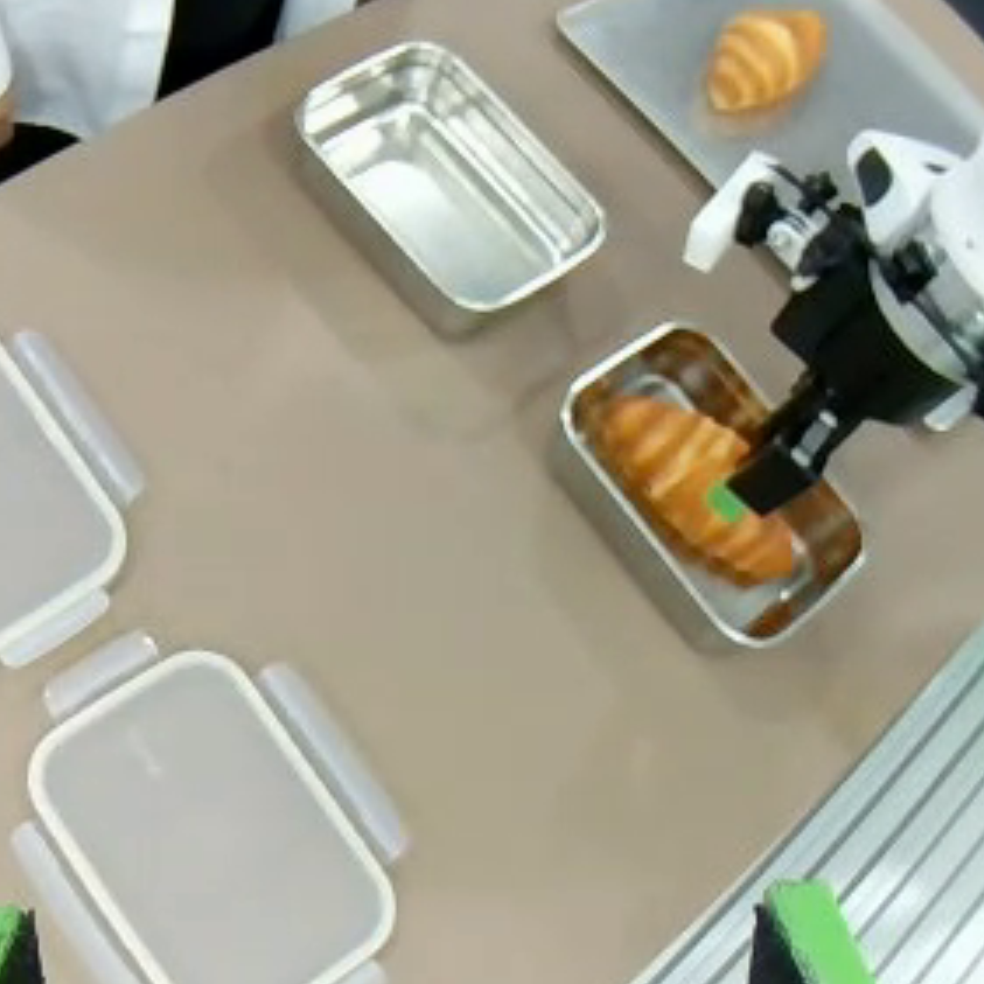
How far are the container at 474,222 and the golden croissant-shaped bread at 768,50 from each other? Roughly is fine. Spell it out. Twenty-eight centimetres.
distance camera the container at 474,222
Roughly is fine. Spell it out. Eighty centimetres.
will need to grip the container at 474,222, how wide is it
Roughly is fine. Spell it out. Nineteen centimetres.
